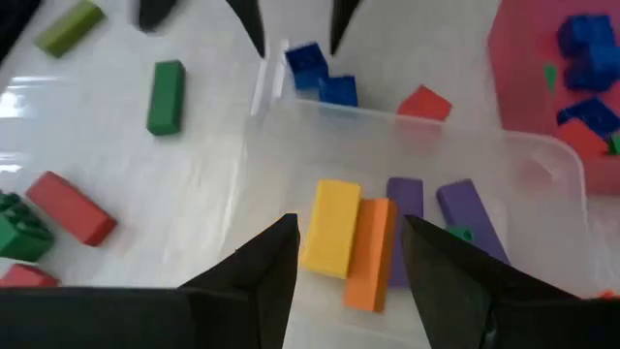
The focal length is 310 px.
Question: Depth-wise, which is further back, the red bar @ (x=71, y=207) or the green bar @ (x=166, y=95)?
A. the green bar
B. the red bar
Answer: A. the green bar

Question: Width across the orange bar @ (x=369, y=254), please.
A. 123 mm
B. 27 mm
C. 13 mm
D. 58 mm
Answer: B. 27 mm

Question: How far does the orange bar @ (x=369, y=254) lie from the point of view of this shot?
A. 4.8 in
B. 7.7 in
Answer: B. 7.7 in

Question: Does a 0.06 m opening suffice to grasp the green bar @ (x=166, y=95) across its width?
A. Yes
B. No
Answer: A. Yes

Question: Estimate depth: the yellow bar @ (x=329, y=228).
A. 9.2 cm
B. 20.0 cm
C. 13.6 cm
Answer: B. 20.0 cm

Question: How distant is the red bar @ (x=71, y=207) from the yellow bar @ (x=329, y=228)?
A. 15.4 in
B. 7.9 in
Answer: B. 7.9 in

